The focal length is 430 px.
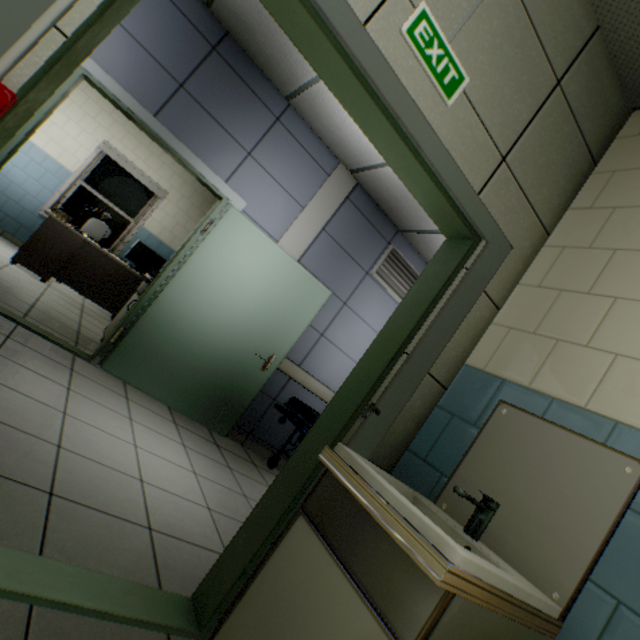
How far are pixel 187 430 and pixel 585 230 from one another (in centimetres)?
375

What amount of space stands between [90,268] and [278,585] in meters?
6.54

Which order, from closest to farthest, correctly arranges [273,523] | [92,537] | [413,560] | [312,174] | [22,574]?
[413,560] → [22,574] → [273,523] → [92,537] → [312,174]

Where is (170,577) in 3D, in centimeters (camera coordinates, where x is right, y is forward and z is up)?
(-67, 199, -118)

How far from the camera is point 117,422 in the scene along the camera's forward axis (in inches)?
132

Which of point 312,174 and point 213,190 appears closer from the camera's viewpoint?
point 213,190

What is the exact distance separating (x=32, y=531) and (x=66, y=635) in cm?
49

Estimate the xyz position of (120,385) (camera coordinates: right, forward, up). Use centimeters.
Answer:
(-188, 428, -63)

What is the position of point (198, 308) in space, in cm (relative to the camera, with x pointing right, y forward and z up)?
(-121, 453, 11)

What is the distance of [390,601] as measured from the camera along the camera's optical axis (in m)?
0.99

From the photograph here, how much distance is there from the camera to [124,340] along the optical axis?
170 inches

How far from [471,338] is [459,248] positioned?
0.44 m

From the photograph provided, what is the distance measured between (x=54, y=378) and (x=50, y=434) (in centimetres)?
97

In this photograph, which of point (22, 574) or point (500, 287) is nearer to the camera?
point (22, 574)

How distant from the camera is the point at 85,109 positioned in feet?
26.9

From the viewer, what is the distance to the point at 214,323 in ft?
15.1

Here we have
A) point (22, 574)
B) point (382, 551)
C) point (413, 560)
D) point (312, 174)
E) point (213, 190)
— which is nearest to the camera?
point (413, 560)

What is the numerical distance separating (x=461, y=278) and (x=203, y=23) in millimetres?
3820

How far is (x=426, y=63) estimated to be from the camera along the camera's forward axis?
1.67 metres

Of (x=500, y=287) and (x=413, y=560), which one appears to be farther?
(x=500, y=287)

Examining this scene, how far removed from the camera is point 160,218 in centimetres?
901

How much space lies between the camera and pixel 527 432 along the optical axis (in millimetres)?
1596

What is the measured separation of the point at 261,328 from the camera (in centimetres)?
479
